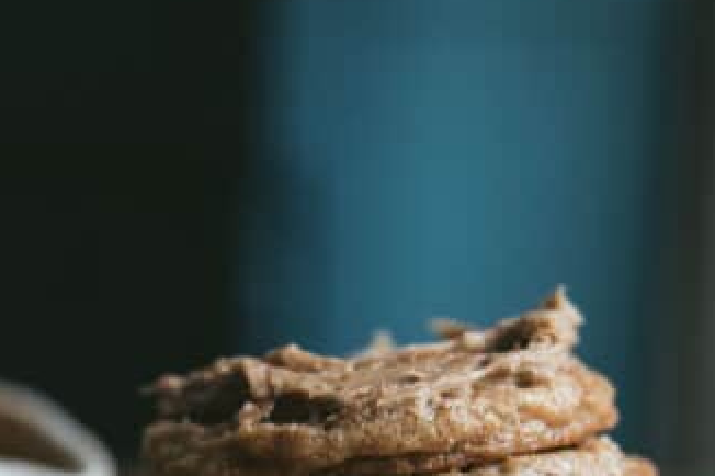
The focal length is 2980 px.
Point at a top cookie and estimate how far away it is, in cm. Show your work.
Position in the image: (376, 411)
Endpoints: (143, 446), (599, 376)
Size in the image = √((599 − 143)² + (446 − 376)²) = 461 px
Real size ≈ 6.9 cm
Distance from the camera = focal length × real size ÷ size in the image = 2980 × 6.9 ÷ 461 = 44.6 cm
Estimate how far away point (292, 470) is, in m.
0.44
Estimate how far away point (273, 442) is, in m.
0.44
